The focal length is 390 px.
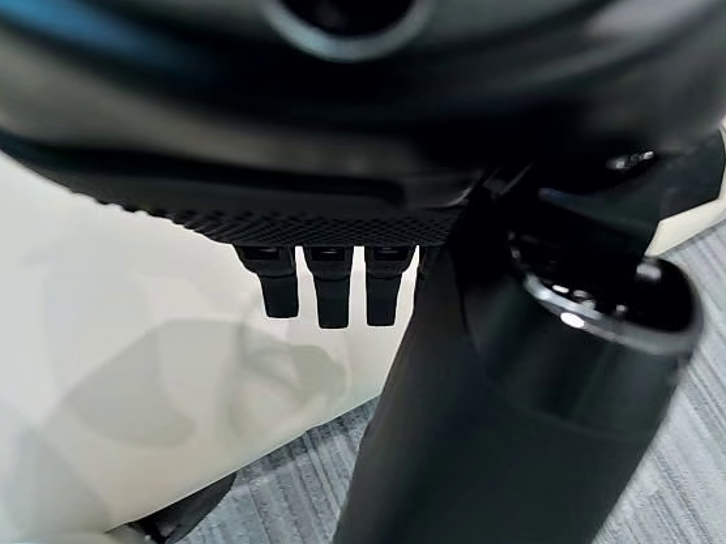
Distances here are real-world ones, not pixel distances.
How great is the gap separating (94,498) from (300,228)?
0.816 ft

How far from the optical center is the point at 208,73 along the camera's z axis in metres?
0.047

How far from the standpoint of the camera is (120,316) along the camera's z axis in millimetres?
214

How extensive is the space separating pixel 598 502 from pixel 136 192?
8.9 centimetres

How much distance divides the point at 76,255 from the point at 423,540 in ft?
0.733

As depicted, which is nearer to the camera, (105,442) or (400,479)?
(400,479)

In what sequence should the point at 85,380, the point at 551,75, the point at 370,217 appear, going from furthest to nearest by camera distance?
the point at 85,380 > the point at 370,217 > the point at 551,75

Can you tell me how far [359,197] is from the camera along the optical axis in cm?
6.5

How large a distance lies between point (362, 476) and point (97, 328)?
0.612 ft

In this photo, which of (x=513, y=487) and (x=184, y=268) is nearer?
(x=513, y=487)

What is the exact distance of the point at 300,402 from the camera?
263mm

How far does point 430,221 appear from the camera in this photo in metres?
0.077

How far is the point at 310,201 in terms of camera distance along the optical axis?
0.218 ft

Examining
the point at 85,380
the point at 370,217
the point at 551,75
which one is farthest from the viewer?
the point at 85,380

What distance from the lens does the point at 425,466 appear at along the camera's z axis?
6.8cm

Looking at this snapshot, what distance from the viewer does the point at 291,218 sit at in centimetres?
7.4

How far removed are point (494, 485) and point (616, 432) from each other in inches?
0.80

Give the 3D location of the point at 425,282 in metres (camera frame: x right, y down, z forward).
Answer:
(0.012, 0.002, 0.074)

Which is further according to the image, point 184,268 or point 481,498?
point 184,268

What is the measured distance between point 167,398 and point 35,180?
0.447ft

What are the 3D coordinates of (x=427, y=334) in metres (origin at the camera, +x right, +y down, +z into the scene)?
(0.011, 0.011, 0.068)

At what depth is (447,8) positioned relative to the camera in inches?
1.63

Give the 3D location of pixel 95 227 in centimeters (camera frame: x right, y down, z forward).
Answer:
(-14.4, -2.4, 22.0)
